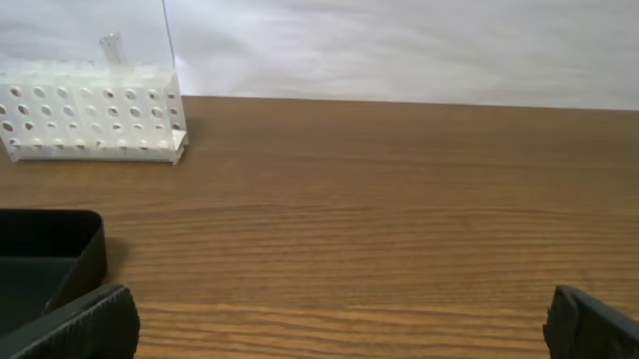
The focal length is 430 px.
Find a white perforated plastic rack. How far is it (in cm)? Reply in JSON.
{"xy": [75, 110], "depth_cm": 43.0}
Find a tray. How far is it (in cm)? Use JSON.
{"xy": [14, 259], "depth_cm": 33.2}
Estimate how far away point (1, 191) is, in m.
0.411
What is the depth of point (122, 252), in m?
0.346
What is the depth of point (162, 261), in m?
0.340
